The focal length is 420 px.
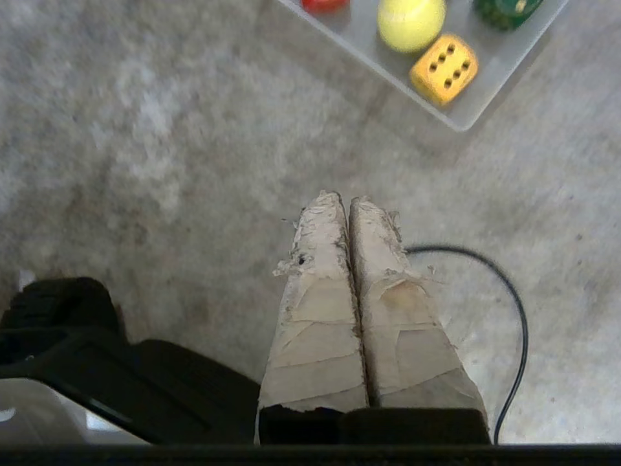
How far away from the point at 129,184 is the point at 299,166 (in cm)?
20.2

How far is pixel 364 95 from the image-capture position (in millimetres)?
451

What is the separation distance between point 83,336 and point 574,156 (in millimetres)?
511

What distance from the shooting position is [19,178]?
0.497 m

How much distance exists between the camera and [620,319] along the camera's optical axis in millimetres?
489

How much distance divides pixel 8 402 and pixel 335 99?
0.389m

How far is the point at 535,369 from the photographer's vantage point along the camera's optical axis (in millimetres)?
508

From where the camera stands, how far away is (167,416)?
12.64 inches

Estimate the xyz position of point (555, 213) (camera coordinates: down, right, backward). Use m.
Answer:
(-0.022, 0.276, -0.466)

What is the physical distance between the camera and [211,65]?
454mm

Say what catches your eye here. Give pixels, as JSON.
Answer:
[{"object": "black cable", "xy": [524, 325]}]

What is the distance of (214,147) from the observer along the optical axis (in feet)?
1.554

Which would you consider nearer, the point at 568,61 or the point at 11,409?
the point at 11,409

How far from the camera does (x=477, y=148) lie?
45.6 centimetres

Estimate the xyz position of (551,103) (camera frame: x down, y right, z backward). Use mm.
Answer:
(-138, 258, -442)

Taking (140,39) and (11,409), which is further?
(140,39)

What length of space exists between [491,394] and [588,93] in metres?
0.366
